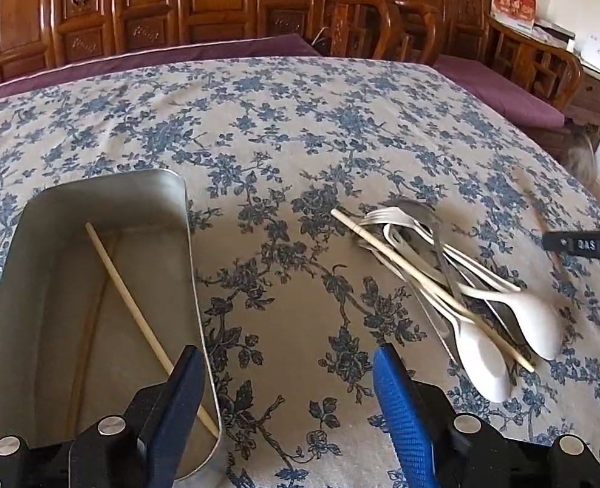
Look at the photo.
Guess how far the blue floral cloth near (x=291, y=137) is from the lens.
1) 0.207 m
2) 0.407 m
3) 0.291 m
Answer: 2
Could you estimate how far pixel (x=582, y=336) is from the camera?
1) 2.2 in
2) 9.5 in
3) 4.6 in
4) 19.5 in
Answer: 2
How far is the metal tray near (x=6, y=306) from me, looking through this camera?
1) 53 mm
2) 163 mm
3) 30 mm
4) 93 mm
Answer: 2
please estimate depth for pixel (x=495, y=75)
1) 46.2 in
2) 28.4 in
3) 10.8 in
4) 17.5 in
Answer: 1
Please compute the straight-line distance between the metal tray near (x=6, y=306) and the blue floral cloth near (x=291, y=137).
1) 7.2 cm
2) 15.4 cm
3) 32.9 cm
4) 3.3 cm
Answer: 3
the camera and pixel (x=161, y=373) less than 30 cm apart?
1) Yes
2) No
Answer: 1
